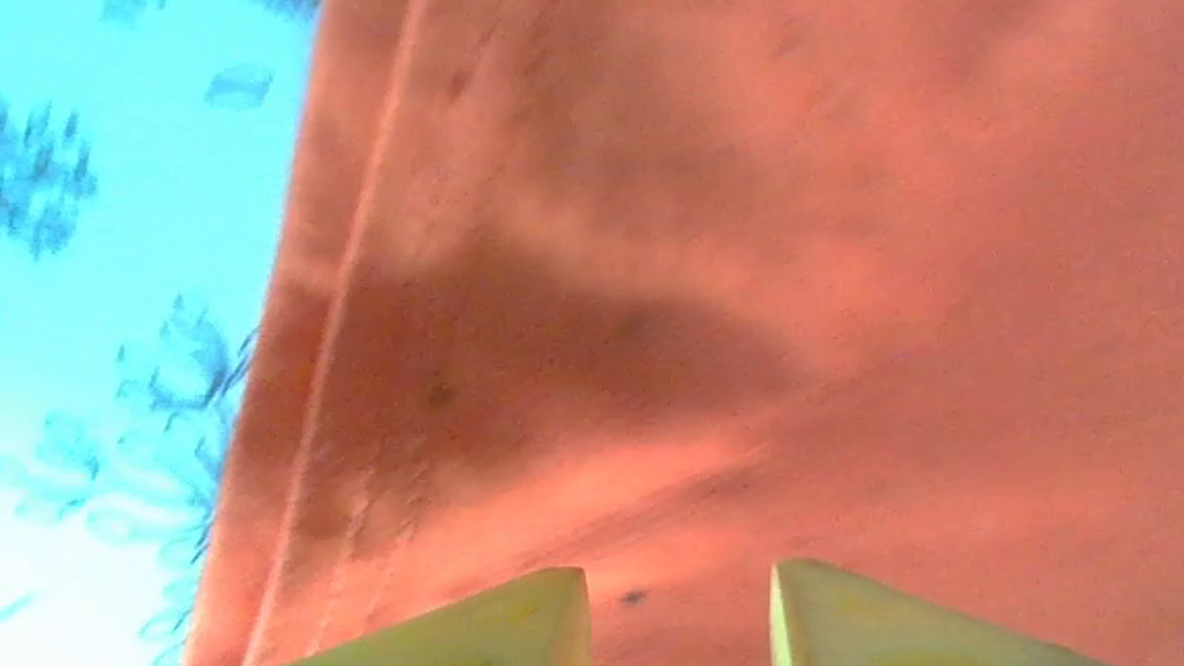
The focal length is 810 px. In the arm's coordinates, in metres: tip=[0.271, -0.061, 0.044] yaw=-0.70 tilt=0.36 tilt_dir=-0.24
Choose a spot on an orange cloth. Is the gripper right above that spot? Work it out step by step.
Orange cloth: pixel (824, 226)
Where the gripper would land: (617, 489)
Error right in the image ≈ 0.032 m
Error up in the image ≈ 0.037 m
Image right, in the arm's axes = (cos(yaw), sin(yaw)) = (cos(-0.70), sin(-0.70)) = (0.765, -0.644)
Image up, in the arm's axes = (-sin(yaw), cos(yaw)) = (0.644, 0.765)
Move = error right × image right + error up × image up = 0.032 × (0.765, -0.644) + 0.037 × (0.644, 0.765) = (0.048, 0.008) m
Goal = tip + move = (0.271, -0.061) + (0.048, 0.008) = (0.319, -0.053) m
Length of the move = √(0.048² + 0.008²) = 0.049 m
Lined up (within 0.02 m)? 0.049 ≥ 0.02, so no
